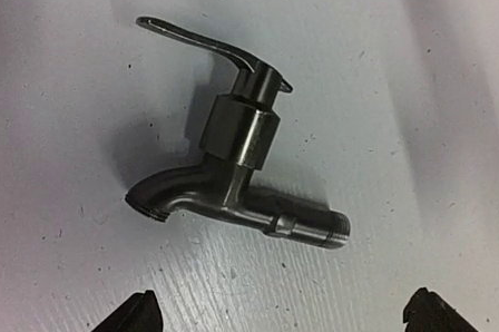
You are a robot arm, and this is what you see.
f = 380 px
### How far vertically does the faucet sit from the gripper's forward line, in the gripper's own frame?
Up by 1.4 centimetres.

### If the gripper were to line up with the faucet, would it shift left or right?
Left.

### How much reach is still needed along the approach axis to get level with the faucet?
7.0 centimetres.

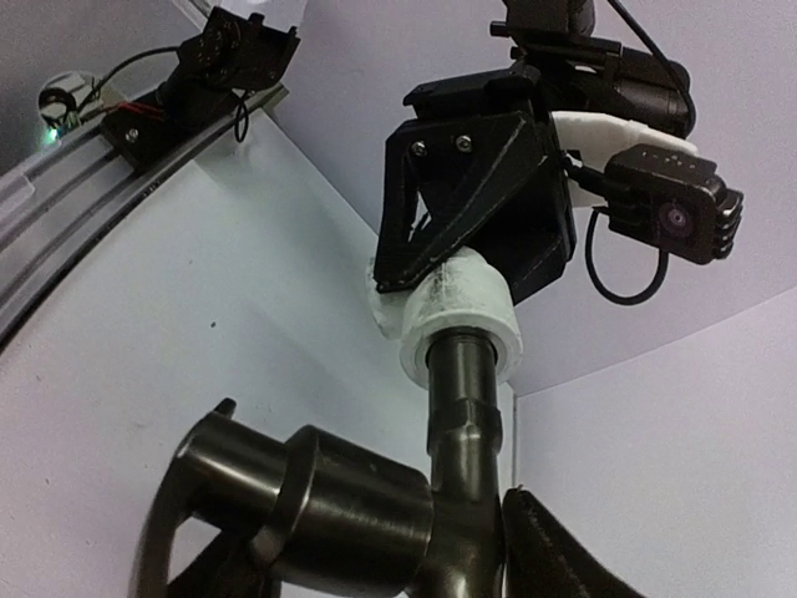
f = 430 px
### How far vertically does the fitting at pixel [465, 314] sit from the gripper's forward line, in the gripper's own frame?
Up by 3.1 centimetres.

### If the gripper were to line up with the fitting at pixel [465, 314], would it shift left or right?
Right.

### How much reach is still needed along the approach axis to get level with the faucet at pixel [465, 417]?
1.7 centimetres.

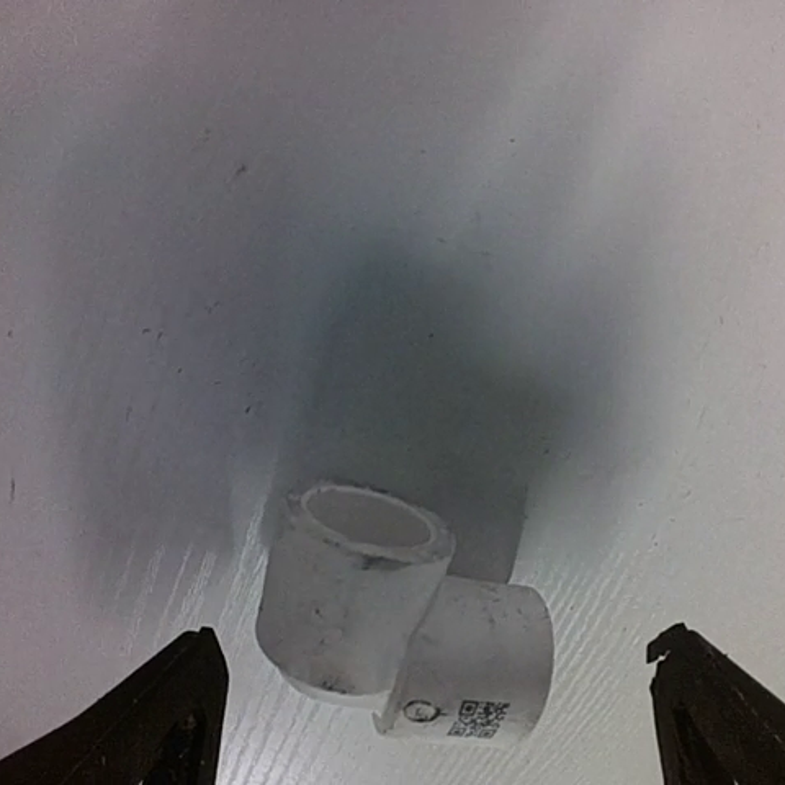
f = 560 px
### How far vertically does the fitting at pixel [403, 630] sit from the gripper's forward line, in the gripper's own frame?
Up by 0.9 centimetres.

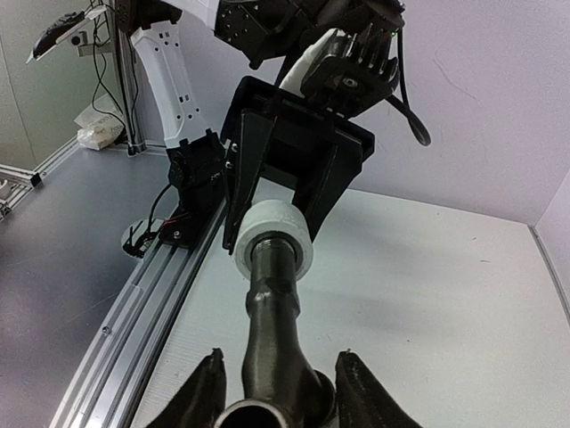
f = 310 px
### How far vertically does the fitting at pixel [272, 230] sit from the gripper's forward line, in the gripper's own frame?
Up by 1.9 centimetres.

